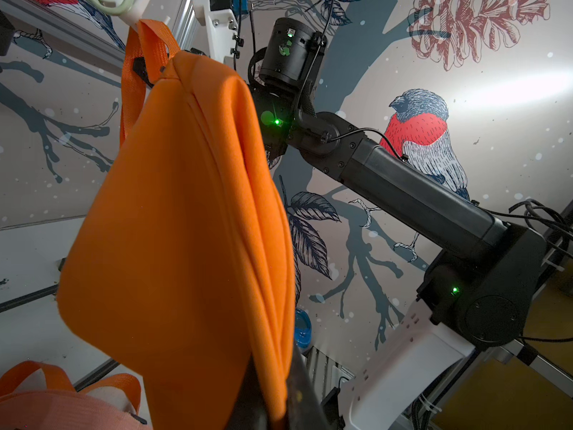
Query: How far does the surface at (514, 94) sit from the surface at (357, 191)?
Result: 47.8cm
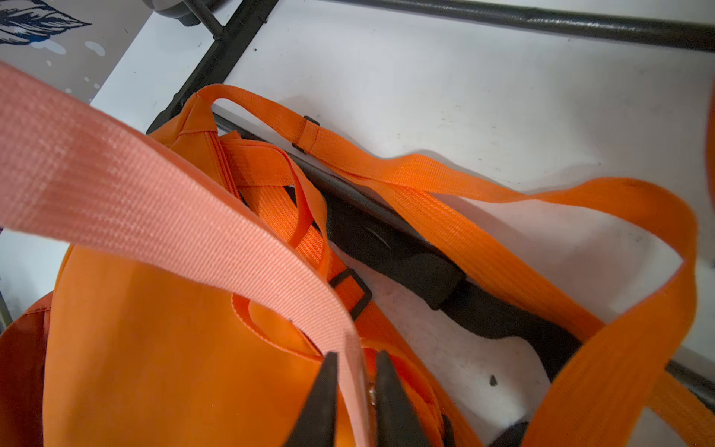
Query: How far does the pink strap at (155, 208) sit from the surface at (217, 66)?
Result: 31.1cm
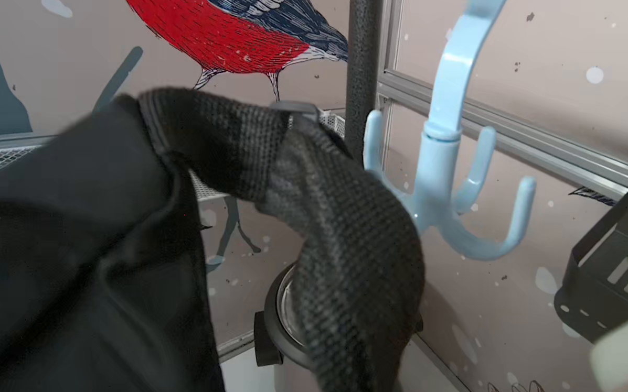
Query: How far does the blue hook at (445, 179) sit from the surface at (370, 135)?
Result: 4.7cm
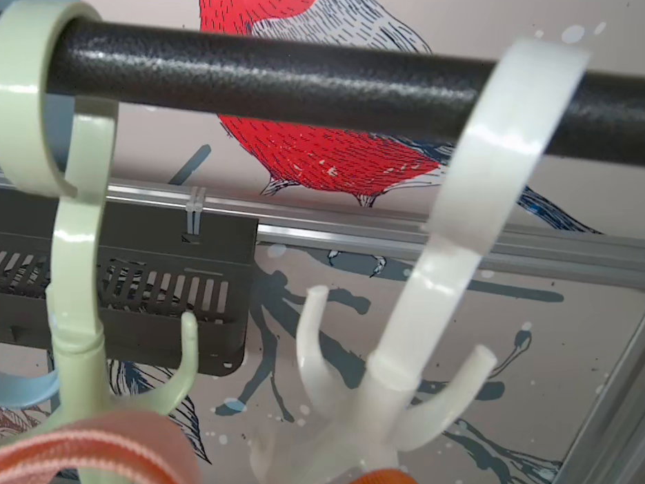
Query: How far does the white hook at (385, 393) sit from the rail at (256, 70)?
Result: 9.3cm
